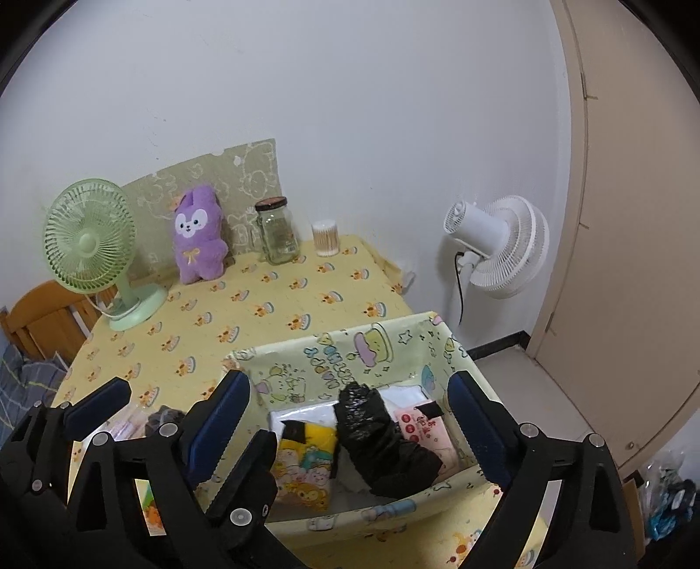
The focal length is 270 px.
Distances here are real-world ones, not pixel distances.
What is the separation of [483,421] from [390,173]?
0.678 metres

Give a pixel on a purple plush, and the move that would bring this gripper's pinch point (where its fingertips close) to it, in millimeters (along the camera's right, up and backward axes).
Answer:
(197, 234), offset (-332, 181, -388)

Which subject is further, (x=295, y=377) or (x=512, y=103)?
(x=512, y=103)

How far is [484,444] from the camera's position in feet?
0.241

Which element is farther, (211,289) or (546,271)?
(546,271)

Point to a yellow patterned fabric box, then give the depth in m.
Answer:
(350, 350), 0.235 m

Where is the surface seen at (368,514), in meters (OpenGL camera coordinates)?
(0.011, -0.109, -0.106)

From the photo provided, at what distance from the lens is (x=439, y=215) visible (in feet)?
2.409

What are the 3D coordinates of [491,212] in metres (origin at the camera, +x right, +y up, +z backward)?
(0.394, 0.240, -0.636)

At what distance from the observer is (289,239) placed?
56.7cm

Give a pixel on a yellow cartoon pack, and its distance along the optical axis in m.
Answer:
(306,455), 0.180 m

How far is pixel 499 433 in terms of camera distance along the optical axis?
0.067 m

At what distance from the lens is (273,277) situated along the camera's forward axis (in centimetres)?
53.6

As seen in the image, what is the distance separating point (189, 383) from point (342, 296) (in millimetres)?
279

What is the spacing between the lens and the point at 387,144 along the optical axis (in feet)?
1.960

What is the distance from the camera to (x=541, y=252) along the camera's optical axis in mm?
504

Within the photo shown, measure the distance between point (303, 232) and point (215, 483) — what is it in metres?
0.622

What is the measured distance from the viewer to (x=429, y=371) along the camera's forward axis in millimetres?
247

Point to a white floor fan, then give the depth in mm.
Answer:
(503, 245), 583 mm

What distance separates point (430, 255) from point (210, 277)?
0.622m

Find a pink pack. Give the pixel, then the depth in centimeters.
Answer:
(427, 431), 20.5 centimeters

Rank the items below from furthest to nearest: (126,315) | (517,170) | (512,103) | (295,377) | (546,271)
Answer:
(546,271) > (517,170) > (512,103) > (126,315) > (295,377)

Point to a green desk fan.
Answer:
(90, 245)
